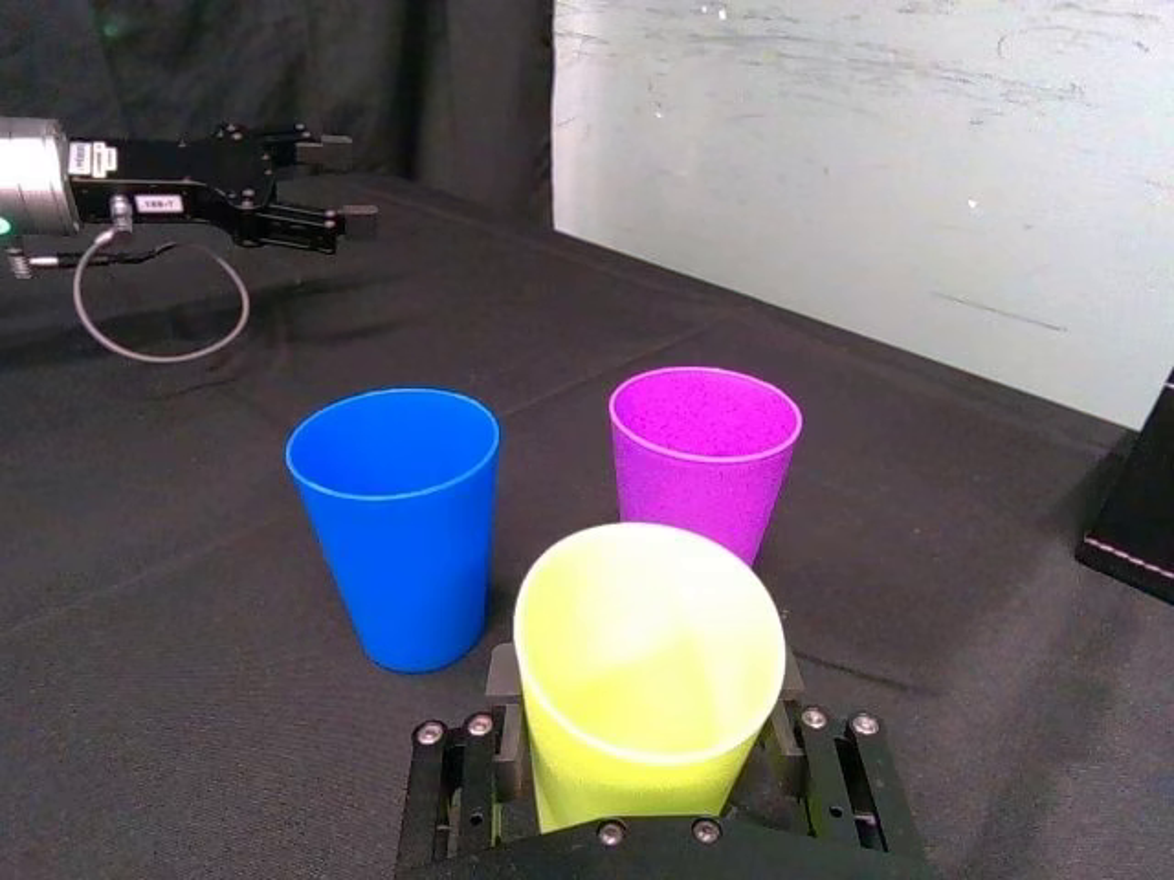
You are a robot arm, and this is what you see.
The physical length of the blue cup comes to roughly 95 millimeters.
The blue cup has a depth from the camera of 200 millimeters.
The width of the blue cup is 53 millimeters.
